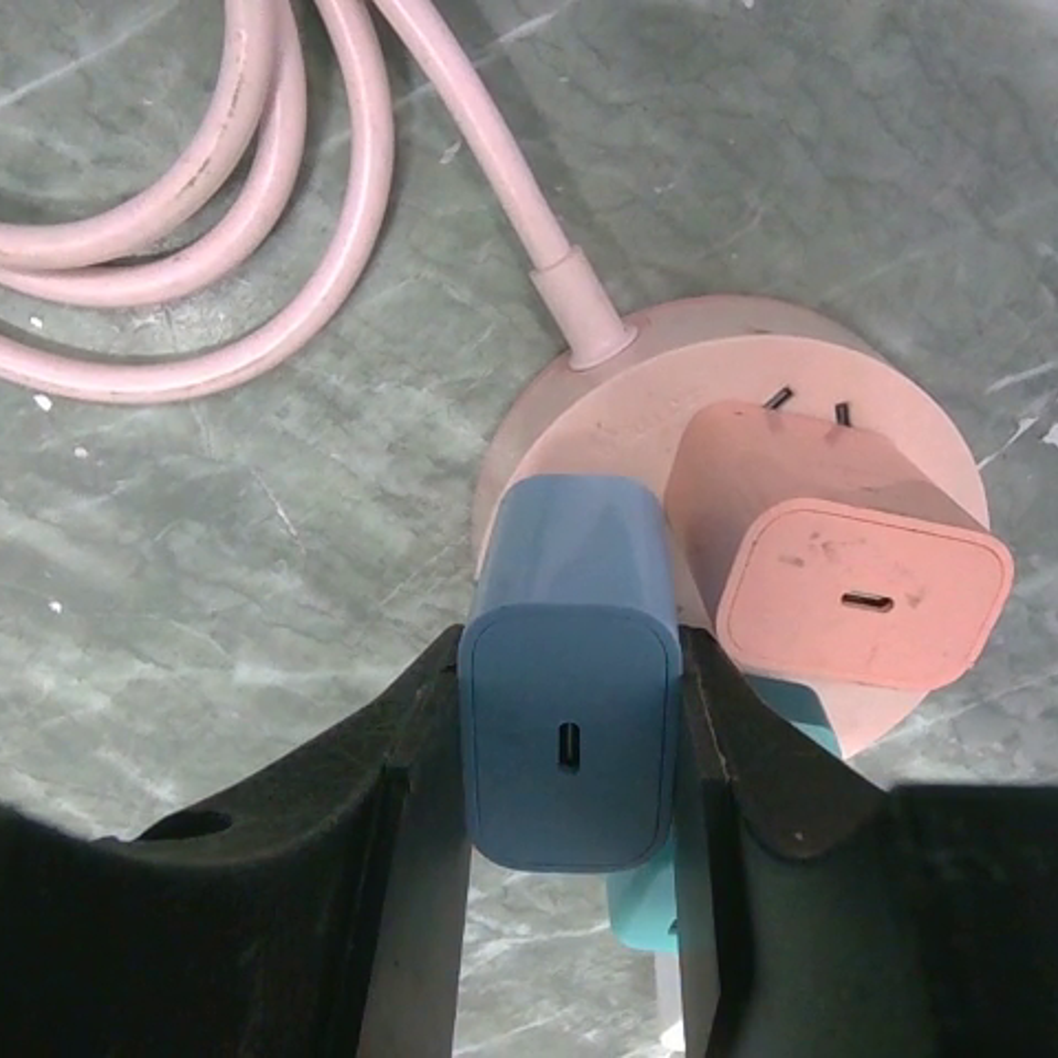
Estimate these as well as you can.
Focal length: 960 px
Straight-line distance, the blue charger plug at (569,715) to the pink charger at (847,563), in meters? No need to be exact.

0.05 meters

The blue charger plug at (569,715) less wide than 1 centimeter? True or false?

False.

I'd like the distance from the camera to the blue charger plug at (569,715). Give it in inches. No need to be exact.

That's 5 inches.

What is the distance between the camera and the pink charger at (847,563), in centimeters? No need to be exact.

Estimated at 14 centimeters.

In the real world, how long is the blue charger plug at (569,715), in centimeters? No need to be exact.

6 centimeters.

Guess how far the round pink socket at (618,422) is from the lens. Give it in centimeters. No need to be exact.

Depth: 16 centimeters.

